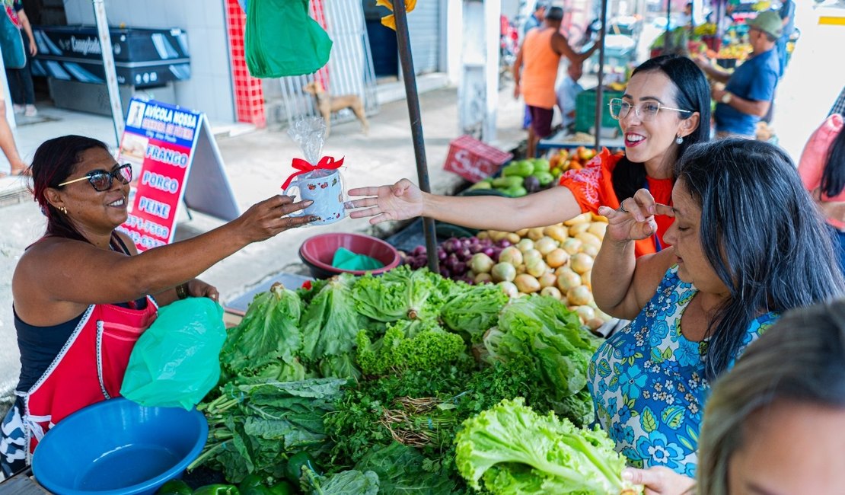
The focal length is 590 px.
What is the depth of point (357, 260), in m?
3.85
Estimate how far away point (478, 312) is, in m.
2.75
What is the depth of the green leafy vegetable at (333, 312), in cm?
263.9
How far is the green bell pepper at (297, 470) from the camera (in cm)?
200.6
